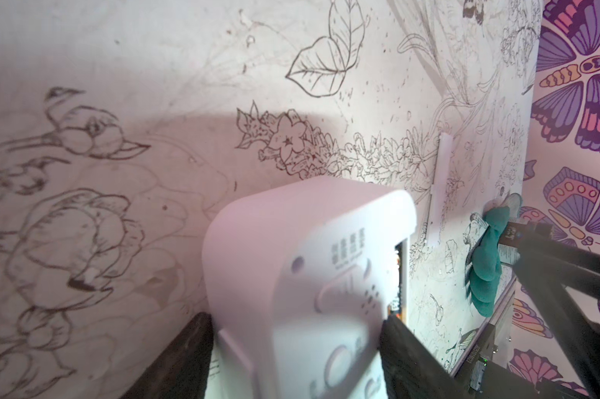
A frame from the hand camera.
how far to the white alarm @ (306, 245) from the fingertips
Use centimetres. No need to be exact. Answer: approximately 5 centimeters
